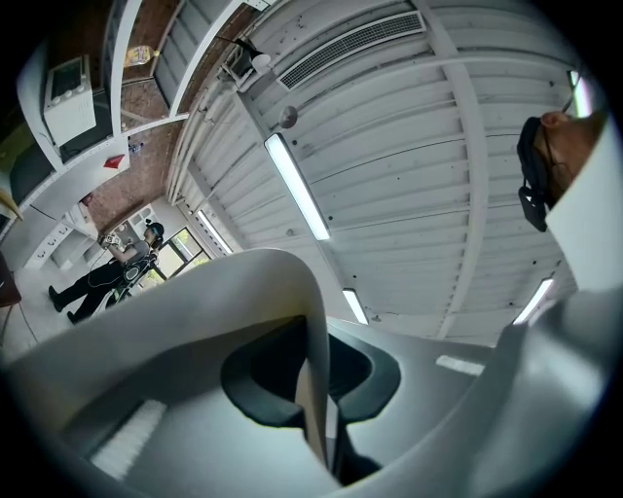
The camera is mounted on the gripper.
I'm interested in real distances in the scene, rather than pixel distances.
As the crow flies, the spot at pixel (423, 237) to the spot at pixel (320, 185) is 1.43 meters.
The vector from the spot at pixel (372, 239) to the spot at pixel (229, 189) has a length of 2.57 meters.
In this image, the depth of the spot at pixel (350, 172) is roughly 1.46 meters.
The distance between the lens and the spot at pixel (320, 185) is 1.70 meters.
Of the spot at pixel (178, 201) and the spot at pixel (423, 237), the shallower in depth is the spot at pixel (423, 237).
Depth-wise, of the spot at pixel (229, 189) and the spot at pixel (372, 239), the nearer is the spot at pixel (372, 239).
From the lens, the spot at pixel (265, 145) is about 1.22 meters away.
